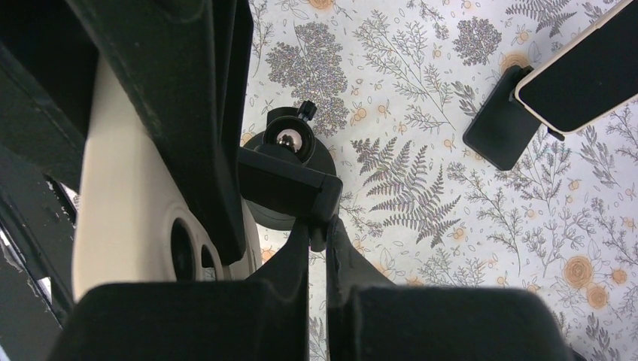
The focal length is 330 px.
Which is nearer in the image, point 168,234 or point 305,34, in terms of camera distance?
point 168,234

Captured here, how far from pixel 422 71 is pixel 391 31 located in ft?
0.194

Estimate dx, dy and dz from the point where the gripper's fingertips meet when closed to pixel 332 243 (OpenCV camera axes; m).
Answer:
(0.004, 0.001, -0.041)

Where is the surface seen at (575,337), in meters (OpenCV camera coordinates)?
(0.314, 0.189, 0.398)

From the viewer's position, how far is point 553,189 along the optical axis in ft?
1.304

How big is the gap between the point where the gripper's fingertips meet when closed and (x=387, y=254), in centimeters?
24.8

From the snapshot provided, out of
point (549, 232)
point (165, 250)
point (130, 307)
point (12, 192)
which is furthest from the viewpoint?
point (549, 232)

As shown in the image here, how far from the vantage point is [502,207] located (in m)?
0.391

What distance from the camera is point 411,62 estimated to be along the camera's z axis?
38.2 cm

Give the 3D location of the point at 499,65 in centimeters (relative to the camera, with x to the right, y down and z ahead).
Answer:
(21.7, -14.5, 39.3)

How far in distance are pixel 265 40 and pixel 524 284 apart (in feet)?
1.385

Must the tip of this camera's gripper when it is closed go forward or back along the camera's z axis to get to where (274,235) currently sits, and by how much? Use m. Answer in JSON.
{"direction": "forward", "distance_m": 0.216}

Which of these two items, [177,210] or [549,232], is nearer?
[177,210]

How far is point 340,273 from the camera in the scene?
83mm

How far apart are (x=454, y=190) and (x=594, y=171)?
187 mm

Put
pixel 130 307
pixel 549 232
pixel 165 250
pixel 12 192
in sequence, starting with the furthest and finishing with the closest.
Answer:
pixel 549 232 → pixel 12 192 → pixel 165 250 → pixel 130 307

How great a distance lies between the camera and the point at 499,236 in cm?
39.0

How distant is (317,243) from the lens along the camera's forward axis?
0.108 meters

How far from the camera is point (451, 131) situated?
1.265 feet

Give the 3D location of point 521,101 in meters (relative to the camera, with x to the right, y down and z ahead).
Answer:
(0.201, -0.084, 0.324)

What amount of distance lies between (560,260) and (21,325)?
0.612 m

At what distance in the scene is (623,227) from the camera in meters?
0.406

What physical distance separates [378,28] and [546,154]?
25.7 cm

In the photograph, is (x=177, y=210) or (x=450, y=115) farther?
(x=450, y=115)

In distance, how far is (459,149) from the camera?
0.386 meters

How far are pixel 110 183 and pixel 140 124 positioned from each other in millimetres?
13

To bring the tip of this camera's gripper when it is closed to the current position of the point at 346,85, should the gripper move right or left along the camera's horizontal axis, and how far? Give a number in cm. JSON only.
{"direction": "right", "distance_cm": 2.9}
